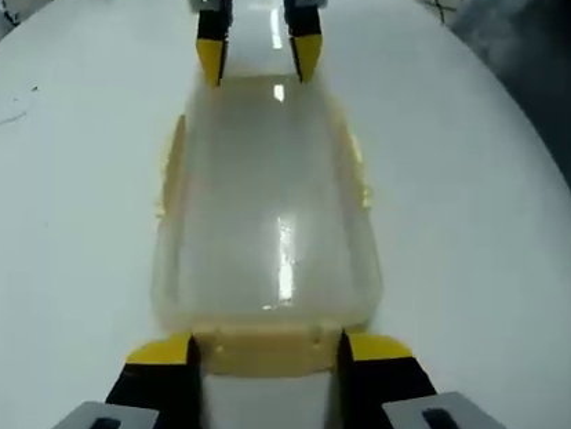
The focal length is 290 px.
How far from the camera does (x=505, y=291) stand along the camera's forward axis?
5.39 inches

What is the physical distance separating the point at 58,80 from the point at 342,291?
1.246 ft

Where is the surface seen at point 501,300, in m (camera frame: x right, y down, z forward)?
(0.130, 0.053, 0.134)

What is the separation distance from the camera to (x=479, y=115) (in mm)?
221

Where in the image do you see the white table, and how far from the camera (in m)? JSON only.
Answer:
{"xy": [25, 228], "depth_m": 0.148}

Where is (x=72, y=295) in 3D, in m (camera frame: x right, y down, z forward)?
(-0.120, 0.048, 0.129)

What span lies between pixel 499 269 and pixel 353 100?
16.6 centimetres

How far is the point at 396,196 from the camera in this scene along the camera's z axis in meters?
0.170

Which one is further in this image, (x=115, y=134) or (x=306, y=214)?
(x=115, y=134)

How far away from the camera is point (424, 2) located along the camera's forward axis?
260.1cm

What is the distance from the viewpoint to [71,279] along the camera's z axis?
0.440 ft

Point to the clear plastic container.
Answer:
[266,214]

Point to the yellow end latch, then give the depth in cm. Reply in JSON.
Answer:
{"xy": [268, 348], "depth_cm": 11.3}

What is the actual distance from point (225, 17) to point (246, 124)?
0.084 meters

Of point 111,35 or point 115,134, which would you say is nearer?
point 115,134

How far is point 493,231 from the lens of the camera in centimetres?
15.8

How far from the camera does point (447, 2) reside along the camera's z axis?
97.46 inches

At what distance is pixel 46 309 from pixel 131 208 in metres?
0.086

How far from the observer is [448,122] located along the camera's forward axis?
0.211m

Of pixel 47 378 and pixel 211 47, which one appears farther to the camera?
pixel 211 47
